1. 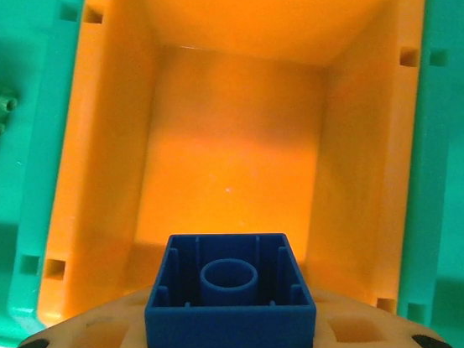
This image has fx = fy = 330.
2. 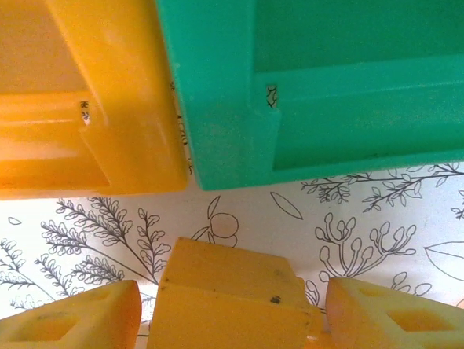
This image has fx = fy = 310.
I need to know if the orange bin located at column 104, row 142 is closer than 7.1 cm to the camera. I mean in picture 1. No.
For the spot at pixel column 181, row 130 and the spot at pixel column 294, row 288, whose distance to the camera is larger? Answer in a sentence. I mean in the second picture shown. Of the spot at pixel column 181, row 130 and the spot at pixel column 294, row 288, the one farther from the camera is the spot at pixel column 294, row 288.
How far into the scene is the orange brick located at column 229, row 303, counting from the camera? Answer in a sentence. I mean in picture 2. The camera sees the orange brick located at column 229, row 303 at a depth of 7.4 cm.
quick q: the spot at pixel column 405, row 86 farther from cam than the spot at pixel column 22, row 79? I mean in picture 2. No.
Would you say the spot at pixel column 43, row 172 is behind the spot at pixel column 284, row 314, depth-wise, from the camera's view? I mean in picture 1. Yes.
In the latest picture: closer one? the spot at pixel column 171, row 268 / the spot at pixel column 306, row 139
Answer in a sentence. When the spot at pixel column 171, row 268 and the spot at pixel column 306, row 139 are compared by distance to the camera, the closer is the spot at pixel column 306, row 139.
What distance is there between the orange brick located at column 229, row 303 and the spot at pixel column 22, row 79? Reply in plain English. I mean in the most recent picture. Straight-line distance, the orange brick located at column 229, row 303 to the spot at pixel column 22, row 79: 8.3 cm.
